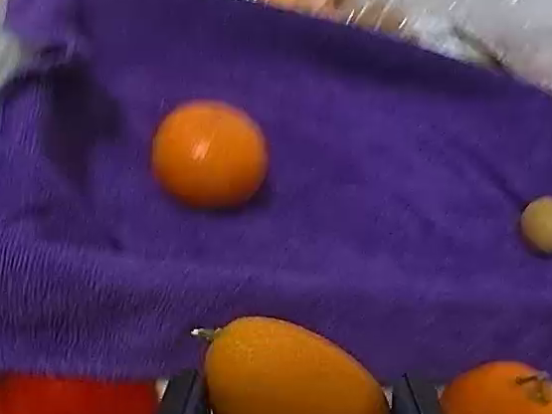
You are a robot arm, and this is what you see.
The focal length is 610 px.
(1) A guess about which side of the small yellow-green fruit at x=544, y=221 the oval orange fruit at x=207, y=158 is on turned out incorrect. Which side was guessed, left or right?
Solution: Right.
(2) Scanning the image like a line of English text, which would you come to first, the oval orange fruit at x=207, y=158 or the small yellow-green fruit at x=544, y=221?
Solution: The oval orange fruit.
